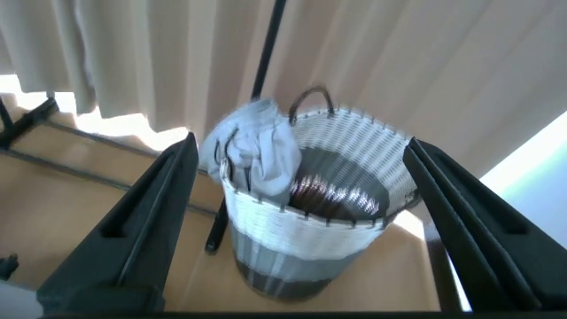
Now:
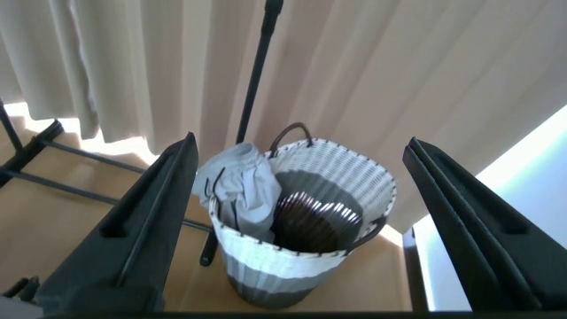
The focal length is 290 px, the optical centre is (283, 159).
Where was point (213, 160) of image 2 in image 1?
[224, 121]
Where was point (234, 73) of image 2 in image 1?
[246, 39]
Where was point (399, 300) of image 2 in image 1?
[423, 297]
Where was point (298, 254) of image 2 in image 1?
[327, 224]
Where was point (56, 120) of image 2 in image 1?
[50, 98]
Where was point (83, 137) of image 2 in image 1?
[79, 113]
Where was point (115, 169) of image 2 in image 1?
[113, 149]
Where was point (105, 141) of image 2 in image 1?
[103, 116]
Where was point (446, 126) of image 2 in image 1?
[480, 97]
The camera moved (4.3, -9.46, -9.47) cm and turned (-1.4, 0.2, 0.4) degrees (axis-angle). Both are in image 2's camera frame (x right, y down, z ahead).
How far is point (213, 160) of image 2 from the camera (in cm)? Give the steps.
In image 1: (224, 121)
Lens distortion: small
Without the rotation = (224, 121) rotated by (1.4, -0.2, -0.4) degrees = (222, 114)
Shift in y = 114 - 160 = -46 px
Pixels from centre = 114 - 159 = -45 px
Depth = (focal length * move down - pixels from centre * move ahead) / shift = (290 * (-9.46) - (-45) * (-9.47)) / (-46) = (-2743.4 - 426.15) / (-46) = -3169.55 / (-46) = 68.9 cm
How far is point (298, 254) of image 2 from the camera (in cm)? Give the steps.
In image 1: (327, 224)
Lens distortion: small
Without the rotation = (327, 224) rotated by (1.4, -0.2, -0.4) degrees = (326, 216)
Shift in y = 216 - 254 = -38 px
Pixels from centre = 216 - 159 = 57 px
Depth = (focal length * move down - pixels from centre * move ahead) / shift = (290 * (-9.46) - 57 * (-9.47)) / (-38) = (-2743.4 - (-539.79)) / (-38) = -2203.61 / (-38) = 58.0 cm
